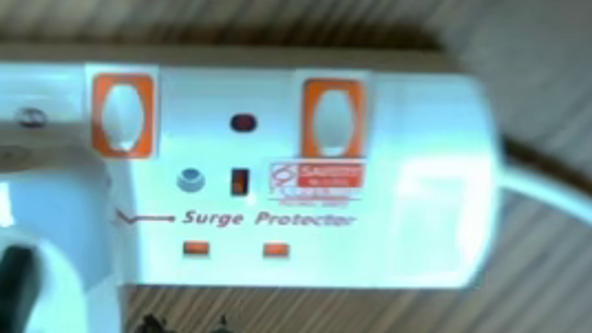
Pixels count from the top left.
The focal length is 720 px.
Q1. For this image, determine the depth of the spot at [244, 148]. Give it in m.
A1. 0.19m

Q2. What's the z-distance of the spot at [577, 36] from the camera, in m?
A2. 0.22m

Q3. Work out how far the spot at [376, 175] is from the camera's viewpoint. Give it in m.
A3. 0.20m

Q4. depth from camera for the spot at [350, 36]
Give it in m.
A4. 0.21m

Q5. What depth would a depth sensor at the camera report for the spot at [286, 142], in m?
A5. 0.19m

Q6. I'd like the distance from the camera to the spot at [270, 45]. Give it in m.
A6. 0.21m

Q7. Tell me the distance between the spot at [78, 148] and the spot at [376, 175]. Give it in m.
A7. 0.08m

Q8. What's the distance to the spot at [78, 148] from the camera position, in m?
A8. 0.18m

